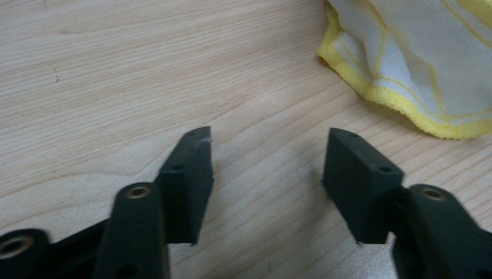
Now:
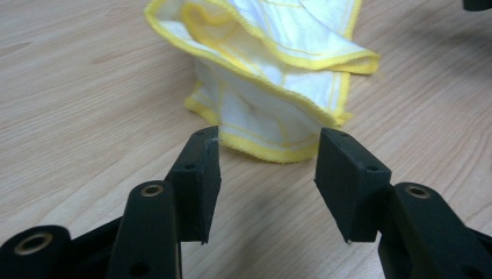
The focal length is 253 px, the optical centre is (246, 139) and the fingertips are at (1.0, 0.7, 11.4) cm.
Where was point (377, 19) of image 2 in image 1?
out of view
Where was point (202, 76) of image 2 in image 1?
[350, 20]
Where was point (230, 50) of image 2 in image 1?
out of view
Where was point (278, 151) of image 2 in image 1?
[436, 122]
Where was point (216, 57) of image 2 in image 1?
out of view
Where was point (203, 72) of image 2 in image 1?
[353, 15]
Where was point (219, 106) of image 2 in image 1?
[379, 56]
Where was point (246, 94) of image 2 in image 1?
[418, 45]
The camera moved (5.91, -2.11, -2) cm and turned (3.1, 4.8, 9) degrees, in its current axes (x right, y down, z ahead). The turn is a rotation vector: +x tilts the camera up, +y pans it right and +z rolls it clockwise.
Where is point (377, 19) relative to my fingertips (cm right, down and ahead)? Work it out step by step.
Match in image 1: out of view, so can't triangulate
Depth ≈ 22.2 cm
Right of the camera ≈ 11.7 cm
Down from the camera ≈ -10.7 cm
From the fingertips = (right, down, depth) - fingertips = (11.7, -10.7, 22.2) - (1.0, 0.7, 11.4) = (10.7, -11.4, 10.8) cm
If I closed now, would that point be between the fingertips? no
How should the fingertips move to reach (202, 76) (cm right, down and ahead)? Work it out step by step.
Match in image 1: (350, 20)
Lens distortion: small
With the camera's turn undone = (350, 20) rotated by (-3.1, -4.8, -9) degrees = (306, 27)
Shift in x = 306 - 202 = 104 px
Pixels from centre = 306 - 246 = 60 px
Depth = (focal length * move right - pixels from centre * move ahead) / shift = (253 * 5.91 - 60 * (-2)) / 104 = (1495.23 - (-120)) / 104 = 1615.23 / 104 = 15.5 cm
Right of the camera = (x - centre x) * depth / focal length = (202 - 246) * 15.5 / 253 = -2.7 cm
Down from the camera = (y - centre y) * depth / focal length = (76 - 139) * 15.5 / 253 = -3.9 cm
From the fingertips = (right, down, depth) - fingertips = (-2.7, -3.9, 15.5) - (1.0, 0.7, 11.4) = (-3.7, -4.6, 4.1) cm
If I closed now, would that point be between the fingertips? no
